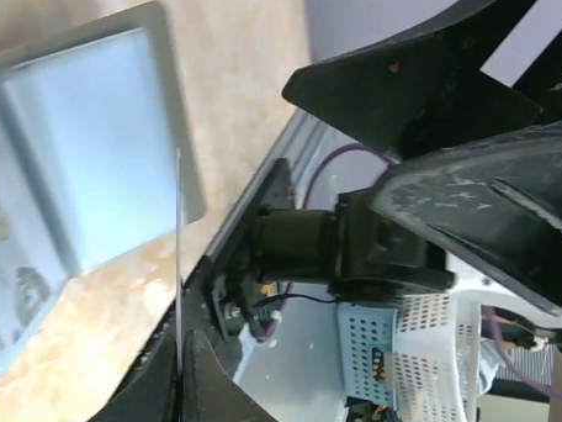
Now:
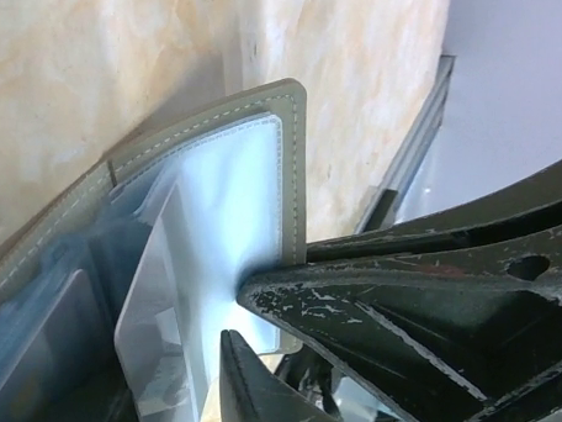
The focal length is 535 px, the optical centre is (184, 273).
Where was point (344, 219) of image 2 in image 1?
[230, 168]
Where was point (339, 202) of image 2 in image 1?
[219, 151]
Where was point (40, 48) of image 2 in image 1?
out of view
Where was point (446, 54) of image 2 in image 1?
hidden
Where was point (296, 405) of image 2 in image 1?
on the gripper
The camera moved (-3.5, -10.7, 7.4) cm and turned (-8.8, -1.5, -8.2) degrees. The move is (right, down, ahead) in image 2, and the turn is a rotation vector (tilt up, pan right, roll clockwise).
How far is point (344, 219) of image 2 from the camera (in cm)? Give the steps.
In image 1: (230, 168)
Lens distortion: small
Corrected for the turn = (230, 168) rotated by (8.8, 1.5, 8.2) degrees = (268, 88)
Disparity in y = 88 - 219 = -131 px
Pixels from centre = 88 - 273 = -185 px
Depth = (focal length * move down - pixels from centre * move ahead) / disparity = (535 * (-10.7) - (-185) * 7.4) / (-131) = (-5724.5 - (-1369)) / (-131) = -4355.5 / (-131) = 33.2 cm
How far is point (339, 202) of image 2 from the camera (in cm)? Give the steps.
In image 1: (219, 151)
Lens distortion: small
Corrected for the turn = (219, 151) rotated by (8.8, 1.5, 8.2) degrees = (259, 68)
Disparity in y = 68 - 202 = -134 px
Pixels from centre = 68 - 273 = -205 px
Depth = (focal length * move down - pixels from centre * move ahead) / disparity = (535 * (-10.7) - (-205) * 7.4) / (-134) = (-5724.5 - (-1517)) / (-134) = -4207.5 / (-134) = 31.4 cm
